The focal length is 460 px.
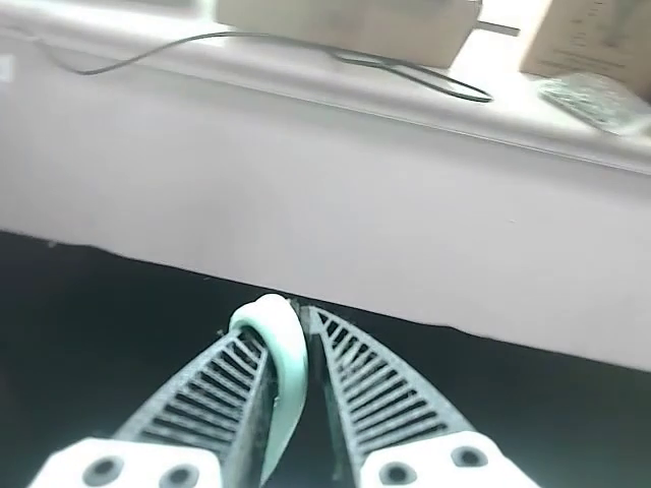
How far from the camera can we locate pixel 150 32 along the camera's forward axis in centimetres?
34.6

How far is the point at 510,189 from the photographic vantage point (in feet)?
1.23

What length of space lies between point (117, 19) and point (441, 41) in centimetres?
24.7

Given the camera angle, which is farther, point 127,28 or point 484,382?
point 484,382

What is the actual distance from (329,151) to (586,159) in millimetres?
195

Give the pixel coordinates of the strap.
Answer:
[283,345]

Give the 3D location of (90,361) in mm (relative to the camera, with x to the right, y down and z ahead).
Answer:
(-243, 115, 451)

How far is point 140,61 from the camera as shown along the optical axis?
0.35 meters

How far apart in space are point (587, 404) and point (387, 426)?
502mm

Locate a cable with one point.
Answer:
[354,53]

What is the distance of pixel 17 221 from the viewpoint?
51.8cm

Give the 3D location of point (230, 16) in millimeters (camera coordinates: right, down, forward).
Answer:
(-77, -163, 331)

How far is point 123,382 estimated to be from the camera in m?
0.44

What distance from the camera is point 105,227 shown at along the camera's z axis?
49.7 centimetres

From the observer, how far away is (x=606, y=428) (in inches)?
19.16

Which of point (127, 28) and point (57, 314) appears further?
point (57, 314)

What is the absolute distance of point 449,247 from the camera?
1.399ft

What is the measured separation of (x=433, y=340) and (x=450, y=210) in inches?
7.52
